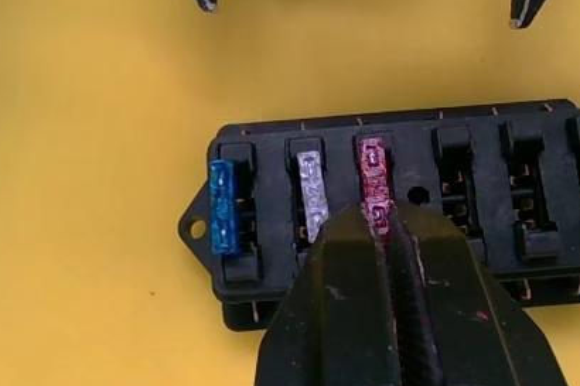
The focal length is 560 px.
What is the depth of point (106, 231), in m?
0.14
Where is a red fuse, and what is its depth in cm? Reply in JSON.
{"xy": [372, 154], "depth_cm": 11.6}
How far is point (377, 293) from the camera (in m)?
0.07
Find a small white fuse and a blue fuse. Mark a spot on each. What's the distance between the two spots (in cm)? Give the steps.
Small white fuse: at (309, 160), depth ≈ 11.7 cm
Blue fuse: at (224, 211), depth ≈ 11.4 cm
Gap across the image ≈ 2.0 cm
Depth gap = 11.7 − 11.4 = 0.3 cm
Distance = √(gap across the image² + depth gap²) = √(2.0² + 0.3²) = 2.0 cm
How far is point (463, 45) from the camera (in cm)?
15.4
